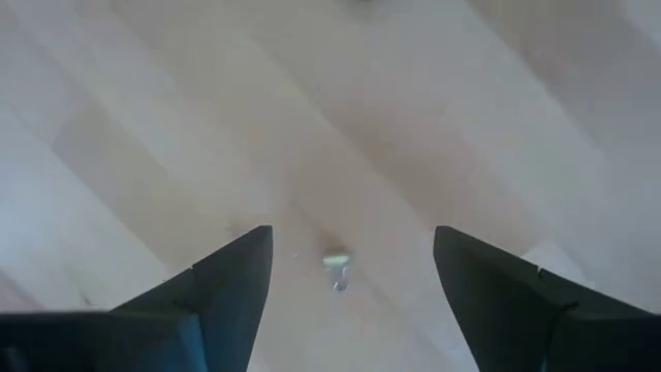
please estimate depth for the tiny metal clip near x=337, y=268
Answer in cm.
The depth is 20.1 centimeters.

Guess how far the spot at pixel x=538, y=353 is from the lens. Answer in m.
0.063 meters, roughly.

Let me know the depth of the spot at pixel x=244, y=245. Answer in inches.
It's roughly 3.3 inches from the lens.

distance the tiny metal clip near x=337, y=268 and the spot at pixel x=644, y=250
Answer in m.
Around 0.167 meters, point to point.

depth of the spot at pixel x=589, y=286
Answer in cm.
Looks like 18.5 centimeters.

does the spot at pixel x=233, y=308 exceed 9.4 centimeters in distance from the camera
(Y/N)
N.

